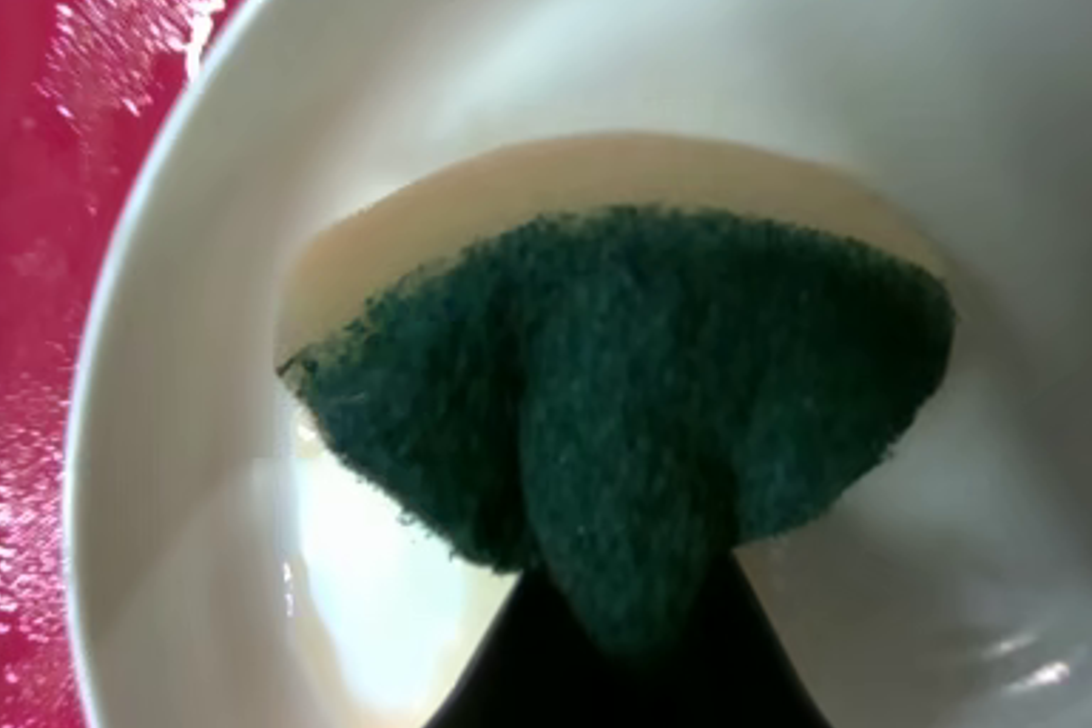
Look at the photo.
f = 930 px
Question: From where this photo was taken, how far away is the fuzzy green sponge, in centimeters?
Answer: 7.9

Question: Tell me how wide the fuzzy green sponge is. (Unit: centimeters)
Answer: 4.2

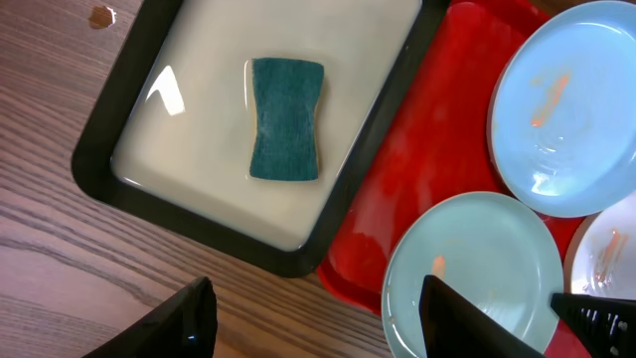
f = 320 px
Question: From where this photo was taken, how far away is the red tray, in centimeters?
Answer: 29.2

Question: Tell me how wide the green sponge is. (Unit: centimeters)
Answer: 4.3

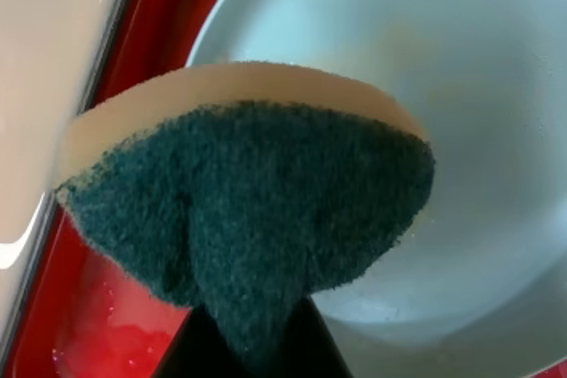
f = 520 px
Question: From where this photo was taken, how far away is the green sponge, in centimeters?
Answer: 7.6

